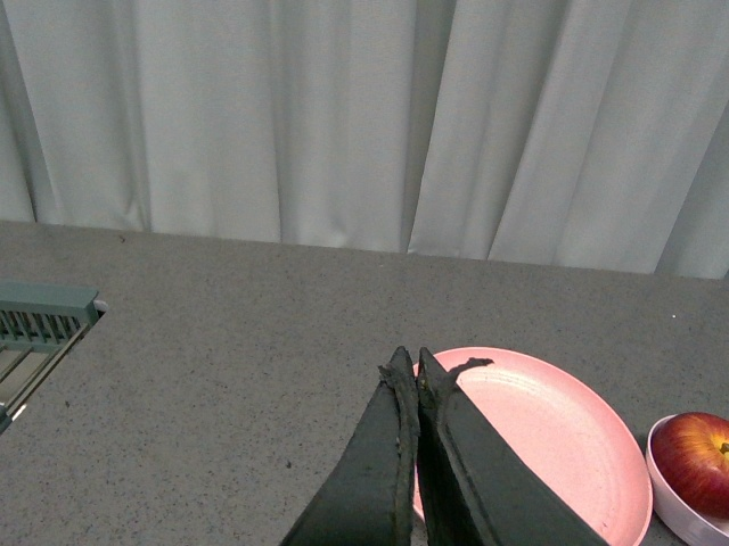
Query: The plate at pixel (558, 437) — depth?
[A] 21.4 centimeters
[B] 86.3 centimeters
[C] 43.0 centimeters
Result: [C] 43.0 centimeters
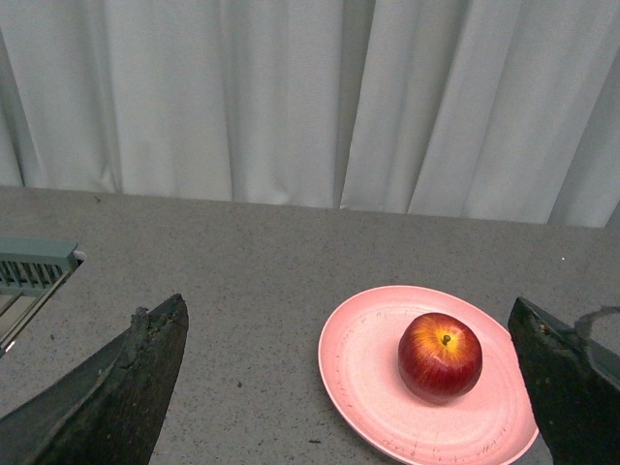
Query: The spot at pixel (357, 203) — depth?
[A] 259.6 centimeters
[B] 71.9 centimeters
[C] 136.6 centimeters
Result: [B] 71.9 centimeters
